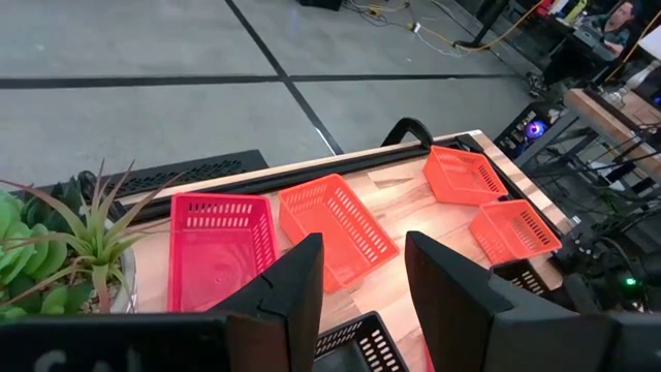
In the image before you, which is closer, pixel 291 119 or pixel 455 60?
pixel 291 119

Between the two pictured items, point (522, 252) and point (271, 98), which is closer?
point (522, 252)

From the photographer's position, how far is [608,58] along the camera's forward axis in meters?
3.325

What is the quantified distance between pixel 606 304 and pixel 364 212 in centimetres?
34.0

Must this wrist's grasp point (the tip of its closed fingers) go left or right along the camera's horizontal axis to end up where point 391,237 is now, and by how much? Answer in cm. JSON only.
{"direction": "right", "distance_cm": 8.6}

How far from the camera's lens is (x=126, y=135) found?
1576 mm

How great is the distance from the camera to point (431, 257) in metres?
0.085

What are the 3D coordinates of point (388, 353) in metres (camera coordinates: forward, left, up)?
(0.379, -0.063, -0.187)

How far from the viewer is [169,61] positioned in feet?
6.686

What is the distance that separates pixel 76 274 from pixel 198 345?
0.796 ft

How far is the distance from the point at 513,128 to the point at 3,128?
3066 mm

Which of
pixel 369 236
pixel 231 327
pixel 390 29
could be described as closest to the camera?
pixel 231 327

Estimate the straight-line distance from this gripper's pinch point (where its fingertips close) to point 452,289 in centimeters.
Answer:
4.1

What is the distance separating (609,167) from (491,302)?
3.442 metres

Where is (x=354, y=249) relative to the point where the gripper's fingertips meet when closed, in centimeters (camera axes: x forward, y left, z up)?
(39.7, -2.1, -7.2)

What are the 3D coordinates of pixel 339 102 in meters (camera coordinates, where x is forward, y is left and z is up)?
(2.476, -0.039, 0.641)

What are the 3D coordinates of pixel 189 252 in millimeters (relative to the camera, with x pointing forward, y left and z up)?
(407, 176, -77)

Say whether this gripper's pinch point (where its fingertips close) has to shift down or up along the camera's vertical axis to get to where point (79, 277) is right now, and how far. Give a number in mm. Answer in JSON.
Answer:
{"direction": "down", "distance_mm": 39}

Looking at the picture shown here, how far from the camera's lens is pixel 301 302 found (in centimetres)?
6.9

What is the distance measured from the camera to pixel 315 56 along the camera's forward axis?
2795 millimetres

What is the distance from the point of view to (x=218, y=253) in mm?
420

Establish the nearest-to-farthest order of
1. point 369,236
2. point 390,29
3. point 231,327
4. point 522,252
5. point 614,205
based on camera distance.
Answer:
point 231,327 < point 369,236 < point 522,252 < point 614,205 < point 390,29

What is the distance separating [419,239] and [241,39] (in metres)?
2.768

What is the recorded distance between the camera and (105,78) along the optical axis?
69.09 inches

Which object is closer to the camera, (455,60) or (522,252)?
(522,252)

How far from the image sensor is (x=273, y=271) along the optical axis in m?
0.077

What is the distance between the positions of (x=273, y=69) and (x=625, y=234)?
2.268 m
